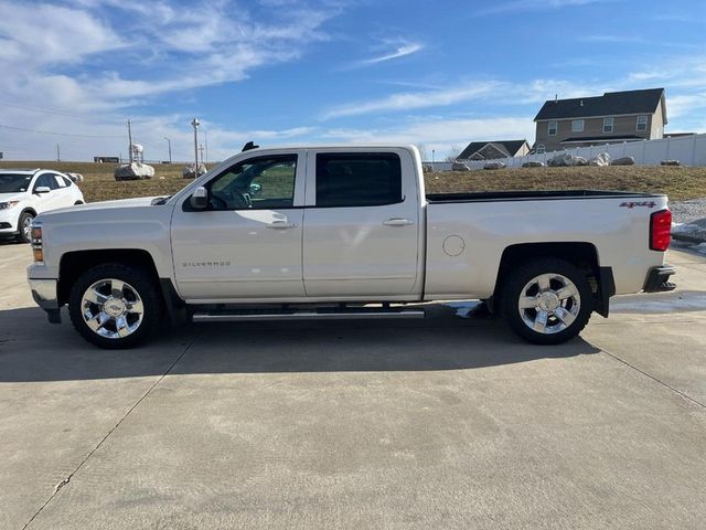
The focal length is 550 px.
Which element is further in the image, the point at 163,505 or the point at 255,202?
the point at 255,202

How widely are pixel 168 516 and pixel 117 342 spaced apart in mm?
2874

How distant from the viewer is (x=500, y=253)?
5.17 meters

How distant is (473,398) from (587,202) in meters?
2.22

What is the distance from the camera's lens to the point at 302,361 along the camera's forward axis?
16.4 ft

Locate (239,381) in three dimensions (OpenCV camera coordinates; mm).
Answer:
(-930, 958, 4562)

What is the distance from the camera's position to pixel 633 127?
193 ft

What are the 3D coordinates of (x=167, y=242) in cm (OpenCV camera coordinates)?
(-172, -21, 514)

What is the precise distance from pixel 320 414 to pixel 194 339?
231cm

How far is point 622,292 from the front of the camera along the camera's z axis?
17.5ft

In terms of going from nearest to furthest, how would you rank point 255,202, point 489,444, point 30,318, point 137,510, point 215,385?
point 137,510 → point 489,444 → point 215,385 → point 255,202 → point 30,318

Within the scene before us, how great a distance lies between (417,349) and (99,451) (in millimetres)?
2899

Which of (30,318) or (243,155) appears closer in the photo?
(243,155)

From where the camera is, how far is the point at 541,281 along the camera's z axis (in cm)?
527

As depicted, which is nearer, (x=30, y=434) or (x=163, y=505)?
(x=163, y=505)

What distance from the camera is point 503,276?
5418mm

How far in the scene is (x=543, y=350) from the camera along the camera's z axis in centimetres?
525

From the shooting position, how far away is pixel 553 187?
2241 cm

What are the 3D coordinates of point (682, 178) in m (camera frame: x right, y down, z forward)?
(13.88, -3.65, 23.38)

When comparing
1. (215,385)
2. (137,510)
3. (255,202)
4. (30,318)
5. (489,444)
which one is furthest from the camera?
(30,318)

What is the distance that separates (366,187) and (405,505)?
3.11 m

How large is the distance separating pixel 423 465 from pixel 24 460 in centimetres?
239

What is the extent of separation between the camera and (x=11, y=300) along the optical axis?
759 cm
